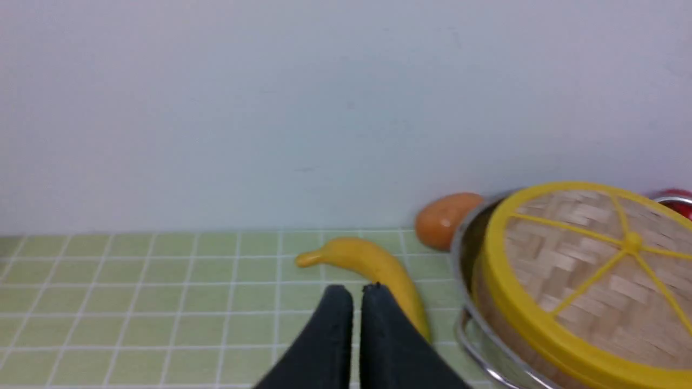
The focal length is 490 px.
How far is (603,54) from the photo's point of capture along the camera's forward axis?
0.445 metres

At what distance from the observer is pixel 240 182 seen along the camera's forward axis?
0.503 metres

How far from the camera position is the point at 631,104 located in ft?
1.573

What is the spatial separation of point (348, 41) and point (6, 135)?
0.312 meters

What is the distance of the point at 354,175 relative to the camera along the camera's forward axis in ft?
1.675

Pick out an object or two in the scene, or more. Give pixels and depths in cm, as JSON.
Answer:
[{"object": "pot", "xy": [460, 254], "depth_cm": 43.8}]

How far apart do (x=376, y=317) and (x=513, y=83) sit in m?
0.413

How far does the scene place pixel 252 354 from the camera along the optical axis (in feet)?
1.387

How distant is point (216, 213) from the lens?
0.527 m

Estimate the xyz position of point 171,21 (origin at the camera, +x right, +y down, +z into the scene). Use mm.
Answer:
(-140, -141, 387)

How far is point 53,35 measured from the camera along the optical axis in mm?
384

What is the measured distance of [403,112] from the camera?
47.1 centimetres

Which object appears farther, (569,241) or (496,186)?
(496,186)

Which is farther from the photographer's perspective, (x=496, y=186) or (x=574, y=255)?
(x=496, y=186)

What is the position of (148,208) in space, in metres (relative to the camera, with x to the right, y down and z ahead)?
(-0.209, 0.009, 0.512)

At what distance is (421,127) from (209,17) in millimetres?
218

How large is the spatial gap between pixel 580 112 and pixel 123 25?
41.8 cm
